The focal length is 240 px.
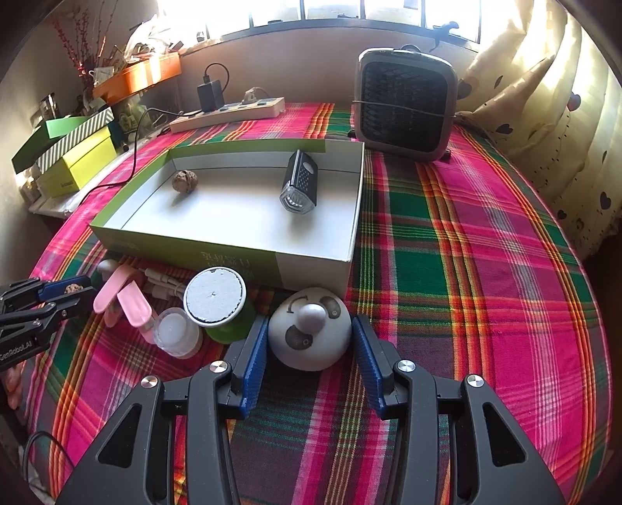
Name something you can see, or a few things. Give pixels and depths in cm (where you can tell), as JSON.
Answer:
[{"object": "white round toy", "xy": [310, 330], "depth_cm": 10.4}, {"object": "little clear jar", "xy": [177, 336]}, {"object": "open box", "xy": [311, 260], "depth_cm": 11.9}, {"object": "small black light", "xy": [299, 188], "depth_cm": 17.1}]

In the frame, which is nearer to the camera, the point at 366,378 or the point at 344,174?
the point at 366,378

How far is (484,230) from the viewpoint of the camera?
6.76 inches

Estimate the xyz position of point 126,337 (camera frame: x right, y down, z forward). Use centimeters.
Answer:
(-12.9, 5.4, 12.6)

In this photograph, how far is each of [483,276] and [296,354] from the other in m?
0.142

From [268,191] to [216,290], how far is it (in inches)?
5.05

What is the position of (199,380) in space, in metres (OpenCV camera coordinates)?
(-0.037, 0.040, 0.068)

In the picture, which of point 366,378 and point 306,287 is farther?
point 306,287

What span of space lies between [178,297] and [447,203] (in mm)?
238

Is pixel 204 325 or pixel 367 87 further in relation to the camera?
pixel 367 87

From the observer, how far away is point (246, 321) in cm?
11.7

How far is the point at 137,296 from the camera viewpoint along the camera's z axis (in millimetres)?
121

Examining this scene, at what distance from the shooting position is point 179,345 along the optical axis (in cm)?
10.9

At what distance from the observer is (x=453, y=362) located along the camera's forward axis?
0.354ft

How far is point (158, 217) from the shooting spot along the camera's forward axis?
0.204 meters

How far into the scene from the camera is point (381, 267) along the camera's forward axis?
0.503ft

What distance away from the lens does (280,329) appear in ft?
0.351

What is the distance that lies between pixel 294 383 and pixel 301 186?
0.439 ft
